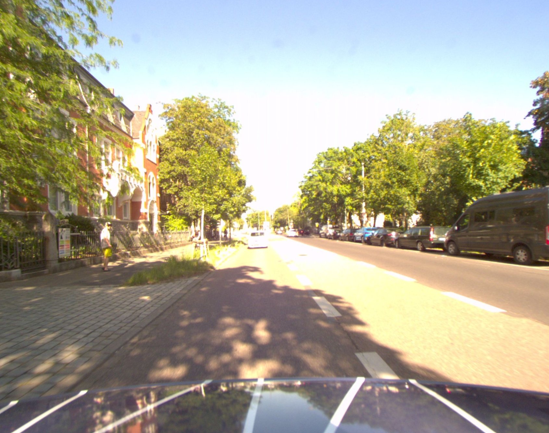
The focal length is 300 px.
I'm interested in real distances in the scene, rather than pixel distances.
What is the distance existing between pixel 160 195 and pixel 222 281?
2724 centimetres

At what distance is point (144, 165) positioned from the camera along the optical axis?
29362mm

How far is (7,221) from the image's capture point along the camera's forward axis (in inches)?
456

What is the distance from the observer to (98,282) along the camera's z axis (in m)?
8.40

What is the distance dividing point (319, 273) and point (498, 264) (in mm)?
6744

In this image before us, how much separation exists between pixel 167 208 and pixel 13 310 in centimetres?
3400

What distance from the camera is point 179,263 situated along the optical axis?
11.2 metres

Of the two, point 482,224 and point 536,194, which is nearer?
point 536,194

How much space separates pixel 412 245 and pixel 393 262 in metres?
10.3

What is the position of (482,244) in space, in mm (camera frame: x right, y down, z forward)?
(8602, 1204, 12685)

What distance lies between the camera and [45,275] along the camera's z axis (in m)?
8.96

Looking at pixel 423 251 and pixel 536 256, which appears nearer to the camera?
pixel 536 256

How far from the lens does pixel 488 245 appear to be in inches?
487

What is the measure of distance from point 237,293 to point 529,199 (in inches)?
412

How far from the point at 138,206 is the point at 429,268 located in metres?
26.9

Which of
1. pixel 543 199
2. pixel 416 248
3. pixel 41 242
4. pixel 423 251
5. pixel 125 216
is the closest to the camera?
pixel 41 242

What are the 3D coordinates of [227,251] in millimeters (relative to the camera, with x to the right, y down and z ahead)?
(-3159, 2330, 19171)

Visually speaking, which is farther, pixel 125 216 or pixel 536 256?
pixel 125 216

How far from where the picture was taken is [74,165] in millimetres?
7941

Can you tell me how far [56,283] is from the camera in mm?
8271

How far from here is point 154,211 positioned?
32015 millimetres

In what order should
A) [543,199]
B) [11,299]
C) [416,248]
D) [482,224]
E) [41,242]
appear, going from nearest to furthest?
[11,299] < [41,242] < [543,199] < [482,224] < [416,248]

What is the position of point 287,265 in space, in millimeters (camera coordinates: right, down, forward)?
(482, 1977, 11838)
